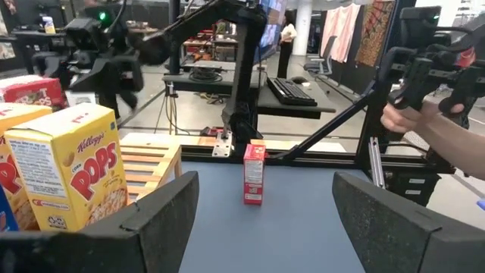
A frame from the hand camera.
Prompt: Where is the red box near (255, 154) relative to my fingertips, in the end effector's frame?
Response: right 0.4 inches, down 6.1 inches, forward 15.1 inches

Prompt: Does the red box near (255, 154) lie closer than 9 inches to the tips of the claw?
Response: no

